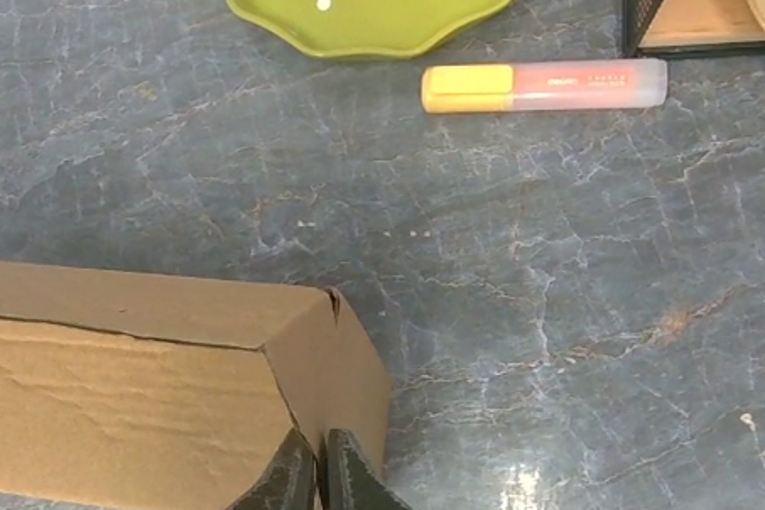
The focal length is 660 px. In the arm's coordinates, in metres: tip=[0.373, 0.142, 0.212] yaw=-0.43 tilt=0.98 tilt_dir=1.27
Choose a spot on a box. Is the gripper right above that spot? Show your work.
Box: pixel (147, 392)
Spot straight below the gripper: (394, 428)
Error right in the image ≈ -0.040 m
Error up in the image ≈ 0.011 m
Image right, in the arm's axes = (cos(yaw), sin(yaw)) = (cos(-0.43), sin(-0.43)) = (0.909, -0.417)
Image up, in the arm's axes = (-sin(yaw), cos(yaw)) = (0.417, 0.909)
Move = error right × image right + error up × image up = -0.040 × (0.909, -0.417) + 0.011 × (0.417, 0.909) = (-0.032, 0.027) m
Goal = tip + move = (0.373, 0.142) + (-0.032, 0.027) = (0.341, 0.169) m
Length of the move = √((-0.032)² + 0.027²) = 0.042 m
Lined up (within 0.02 m)? 0.042 ≥ 0.02, so no
